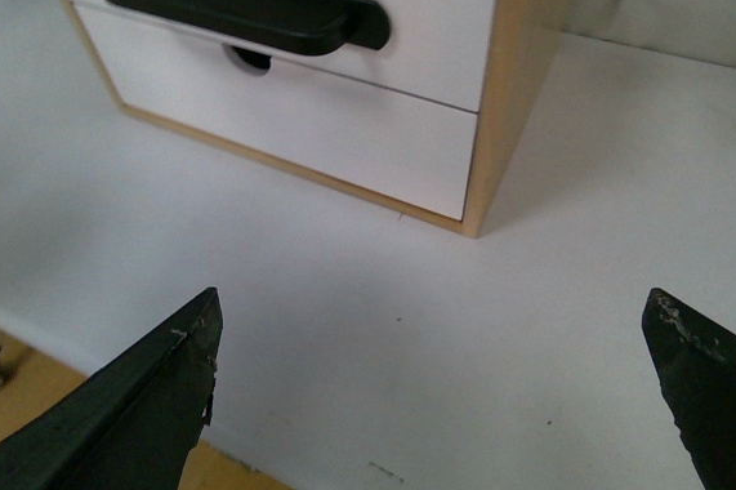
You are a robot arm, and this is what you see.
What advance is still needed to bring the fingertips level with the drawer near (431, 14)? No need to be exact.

The drawer near (431, 14): 0.18 m.

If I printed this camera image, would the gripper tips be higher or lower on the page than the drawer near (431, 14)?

In the camera image, the gripper tips appear lower than the drawer near (431, 14).

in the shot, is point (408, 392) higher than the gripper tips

No.

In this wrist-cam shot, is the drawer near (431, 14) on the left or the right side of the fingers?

Pretty sure it's right.

